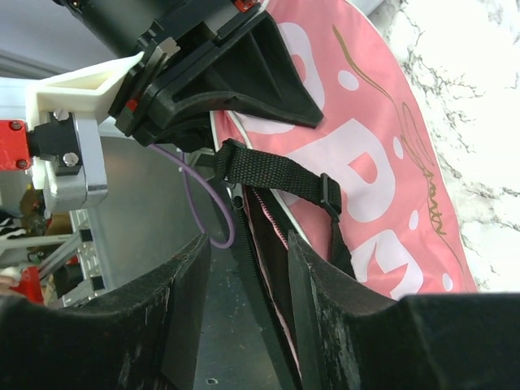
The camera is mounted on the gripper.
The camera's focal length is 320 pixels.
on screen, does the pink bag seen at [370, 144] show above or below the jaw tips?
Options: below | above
above
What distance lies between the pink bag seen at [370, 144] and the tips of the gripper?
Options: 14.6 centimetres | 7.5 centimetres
14.6 centimetres
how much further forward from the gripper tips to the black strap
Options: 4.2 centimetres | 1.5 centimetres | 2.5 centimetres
4.2 centimetres
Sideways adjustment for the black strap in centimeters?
0.5 centimetres left.
